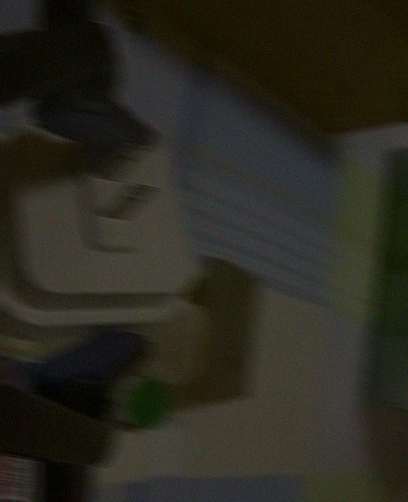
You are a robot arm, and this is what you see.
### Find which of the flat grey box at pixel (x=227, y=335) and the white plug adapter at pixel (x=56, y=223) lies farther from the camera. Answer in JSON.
{"value": "flat grey box"}

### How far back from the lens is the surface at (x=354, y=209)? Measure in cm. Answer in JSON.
{"value_cm": 50.5}

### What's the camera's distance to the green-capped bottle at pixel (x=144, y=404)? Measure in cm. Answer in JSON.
{"value_cm": 30.9}

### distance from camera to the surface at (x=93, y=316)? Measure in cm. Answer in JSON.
{"value_cm": 13.1}

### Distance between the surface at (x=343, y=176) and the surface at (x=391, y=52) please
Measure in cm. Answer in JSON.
{"value_cm": 16.8}

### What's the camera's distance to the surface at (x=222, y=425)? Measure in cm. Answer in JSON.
{"value_cm": 38.6}

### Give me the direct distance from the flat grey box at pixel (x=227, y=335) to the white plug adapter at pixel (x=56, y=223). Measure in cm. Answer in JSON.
{"value_cm": 24.3}

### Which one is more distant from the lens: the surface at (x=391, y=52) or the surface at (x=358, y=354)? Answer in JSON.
{"value": "surface at (x=358, y=354)"}

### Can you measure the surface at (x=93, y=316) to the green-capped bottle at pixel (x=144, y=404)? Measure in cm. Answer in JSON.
{"value_cm": 19.2}

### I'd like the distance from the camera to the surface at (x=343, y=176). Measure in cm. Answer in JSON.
{"value_cm": 49.8}

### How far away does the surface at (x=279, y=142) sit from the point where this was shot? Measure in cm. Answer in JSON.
{"value_cm": 44.0}

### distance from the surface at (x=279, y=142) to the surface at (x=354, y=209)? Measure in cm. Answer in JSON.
{"value_cm": 11.4}

